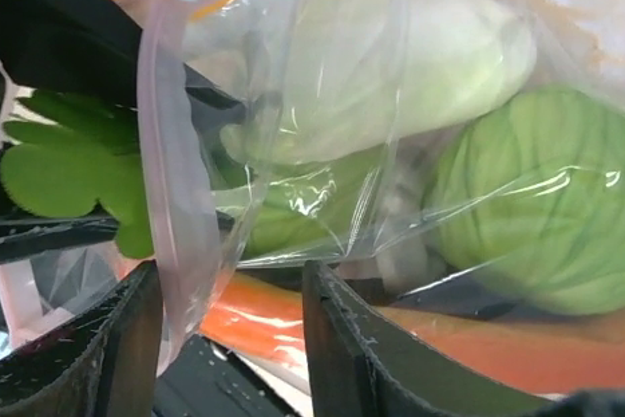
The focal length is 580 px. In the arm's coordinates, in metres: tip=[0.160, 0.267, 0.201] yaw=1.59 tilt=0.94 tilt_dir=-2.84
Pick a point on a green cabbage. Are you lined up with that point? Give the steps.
Green cabbage: pixel (557, 197)
Going straight down, the gripper lands at: (306, 246)
Gap right in the image ≈ 0.086 m
Gap up in the image ≈ 0.017 m
Image right, in the arm's axes = (cos(yaw), sin(yaw)) = (cos(1.59), sin(1.59)) = (-0.019, 1.000)
Image up, in the arm's axes = (-sin(yaw), cos(yaw)) = (-1.000, -0.019)
Move = gap right × image right + gap up × image up = 0.086 × (-0.019, 1.000) + 0.017 × (-1.000, -0.019) = (-0.019, 0.086) m
New position = tip + move = (0.160, 0.267) + (-0.019, 0.086) = (0.141, 0.353) m
Distance to move = √((-0.019)² + 0.086²) = 0.088 m
Lined up (within 0.02 m)? 0.088 ≥ 0.02, so no
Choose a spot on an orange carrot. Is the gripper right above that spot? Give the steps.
Orange carrot: pixel (608, 351)
Going straight down, the gripper lands at: (306, 246)
Gap right in the image ≈ 0.106 m
Gap up in the image ≈ -0.040 m
Image right, in the arm's axes = (cos(yaw), sin(yaw)) = (cos(1.59), sin(1.59)) = (-0.019, 1.000)
Image up, in the arm's axes = (-sin(yaw), cos(yaw)) = (-1.000, -0.019)
Move = gap right × image right + gap up × image up = 0.106 × (-0.019, 1.000) + (-0.040) × (-1.000, -0.019) = (0.038, 0.107) m
New position = tip + move = (0.160, 0.267) + (0.038, 0.107) = (0.198, 0.374) m
Distance to move = √(0.038² + 0.107²) = 0.114 m
Lined up (within 0.02 m)? 0.114 ≥ 0.02, so no
